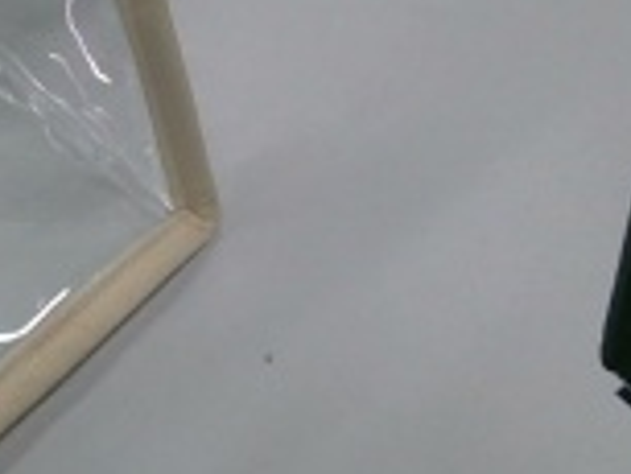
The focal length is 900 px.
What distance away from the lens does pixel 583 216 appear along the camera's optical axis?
0.749ft

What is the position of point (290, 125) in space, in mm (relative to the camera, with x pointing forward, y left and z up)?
(250, 8, 31)

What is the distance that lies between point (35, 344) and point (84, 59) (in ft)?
0.397

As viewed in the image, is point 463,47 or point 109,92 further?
point 463,47

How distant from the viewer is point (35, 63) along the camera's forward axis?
267 millimetres

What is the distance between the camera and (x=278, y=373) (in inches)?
7.36

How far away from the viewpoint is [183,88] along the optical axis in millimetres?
200

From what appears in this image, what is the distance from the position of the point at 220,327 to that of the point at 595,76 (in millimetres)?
140

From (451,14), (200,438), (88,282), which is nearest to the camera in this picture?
(200,438)

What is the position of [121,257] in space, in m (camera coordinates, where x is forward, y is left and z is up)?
(0.200, 0.044, -0.005)

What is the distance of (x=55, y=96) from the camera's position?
0.255 meters

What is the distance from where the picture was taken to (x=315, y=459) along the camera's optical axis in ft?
0.567

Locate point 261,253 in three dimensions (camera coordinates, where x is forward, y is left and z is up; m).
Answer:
(0.212, 0.013, -0.004)

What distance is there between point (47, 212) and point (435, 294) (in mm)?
94

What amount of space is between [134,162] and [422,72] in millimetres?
91

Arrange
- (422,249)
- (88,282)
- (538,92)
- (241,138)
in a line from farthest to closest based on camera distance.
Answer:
(538,92) > (241,138) > (422,249) > (88,282)

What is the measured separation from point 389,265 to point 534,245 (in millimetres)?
34

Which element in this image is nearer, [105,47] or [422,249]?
[422,249]

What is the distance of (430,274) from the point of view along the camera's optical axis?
0.691 feet

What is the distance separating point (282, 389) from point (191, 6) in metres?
0.159

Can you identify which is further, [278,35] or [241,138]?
[278,35]

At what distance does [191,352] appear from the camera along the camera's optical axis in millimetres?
189

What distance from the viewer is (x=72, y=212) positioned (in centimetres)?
21.8
